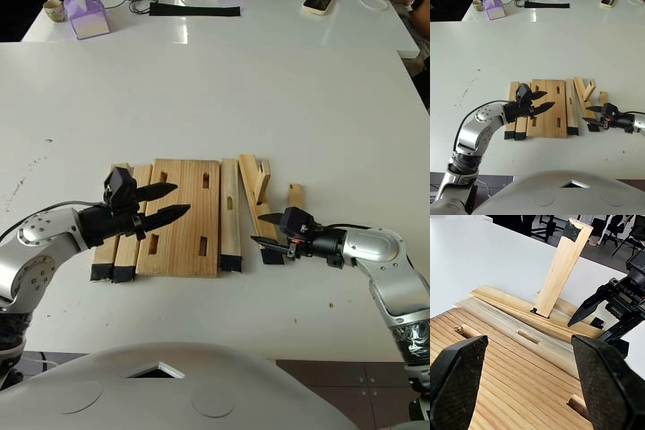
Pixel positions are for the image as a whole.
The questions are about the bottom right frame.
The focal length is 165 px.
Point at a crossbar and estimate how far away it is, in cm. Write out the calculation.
Pixel: (561, 269)
Edges: (539, 314), (581, 222)
Apparent size = sqrt((581 - 539)^2 + (314 - 222)^2) = 101 px
Physical size: about 12.2 cm
Distance = focal length * physical size / apparent size = 165 * 12.2 / 101 = 19.9 cm
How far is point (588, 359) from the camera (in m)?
0.077
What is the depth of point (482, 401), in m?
0.134
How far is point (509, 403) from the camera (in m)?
0.137
